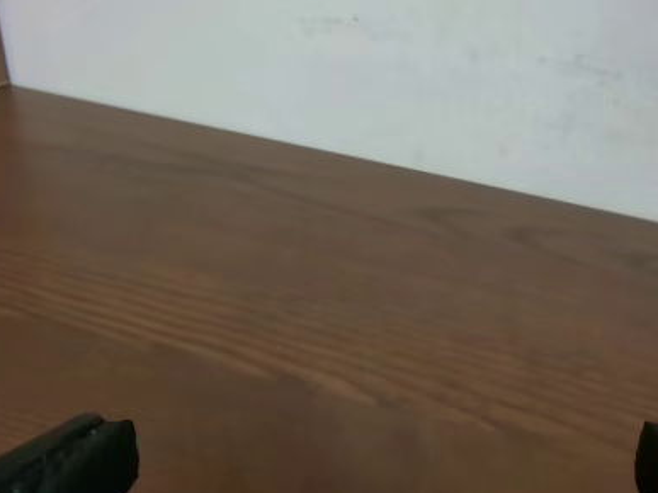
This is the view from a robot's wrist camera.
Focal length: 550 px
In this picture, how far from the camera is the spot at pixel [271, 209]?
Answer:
It's 50.4 cm away.
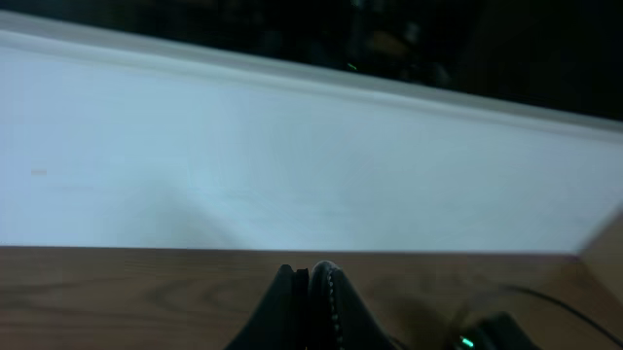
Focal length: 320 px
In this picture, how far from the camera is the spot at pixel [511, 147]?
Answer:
It's 60.7 cm away.
